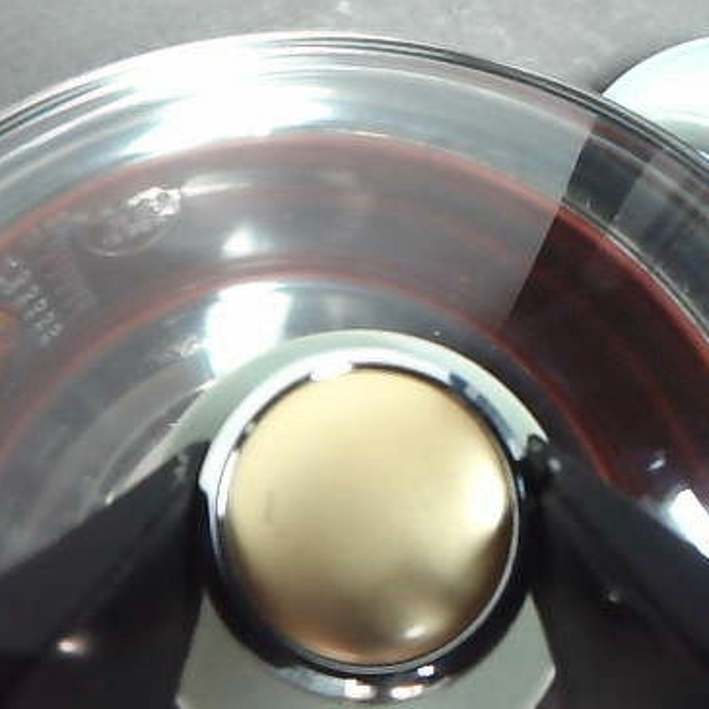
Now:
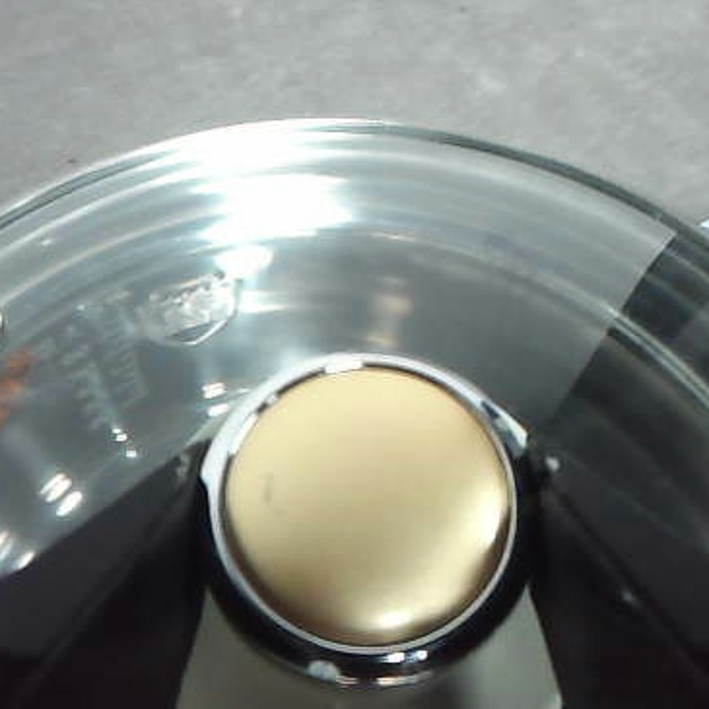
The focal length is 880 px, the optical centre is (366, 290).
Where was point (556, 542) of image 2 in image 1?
on the gripper
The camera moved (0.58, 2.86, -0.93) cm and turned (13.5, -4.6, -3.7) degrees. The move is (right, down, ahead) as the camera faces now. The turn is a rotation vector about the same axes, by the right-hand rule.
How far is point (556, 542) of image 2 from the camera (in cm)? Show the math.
In image 1: it moves with the camera, so can't triangulate
Depth by eye ≈ 11.6 cm
